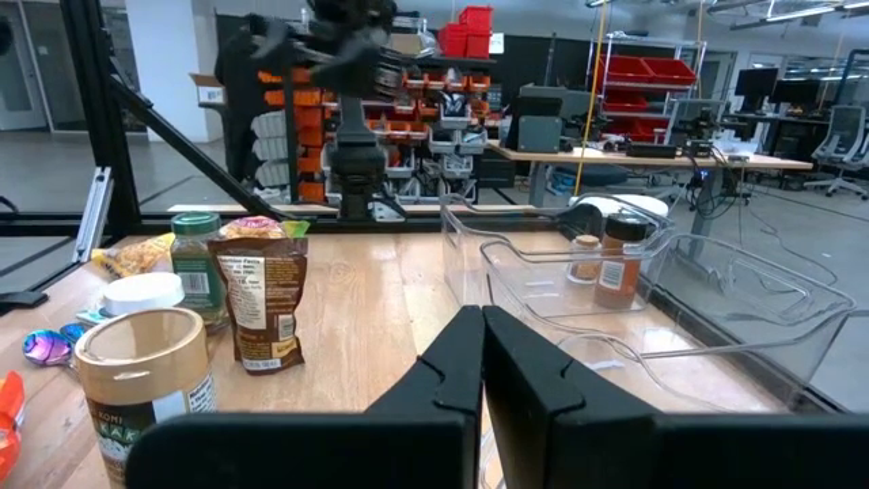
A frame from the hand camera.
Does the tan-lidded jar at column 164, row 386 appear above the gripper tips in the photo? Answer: no
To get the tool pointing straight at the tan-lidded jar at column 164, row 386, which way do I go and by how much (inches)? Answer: left 5.8, then down 3.5
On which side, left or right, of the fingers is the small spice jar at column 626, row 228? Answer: right
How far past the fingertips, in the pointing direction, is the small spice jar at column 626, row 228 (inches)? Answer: 14.6
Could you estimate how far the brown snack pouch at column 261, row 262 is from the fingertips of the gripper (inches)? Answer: 11.0
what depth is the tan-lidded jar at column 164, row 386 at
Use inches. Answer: 8.7
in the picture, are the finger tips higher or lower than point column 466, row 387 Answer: higher
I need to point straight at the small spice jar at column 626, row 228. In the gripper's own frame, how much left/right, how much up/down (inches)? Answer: right 8.0, then down 3.8
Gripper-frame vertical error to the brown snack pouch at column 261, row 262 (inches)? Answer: down 3.1
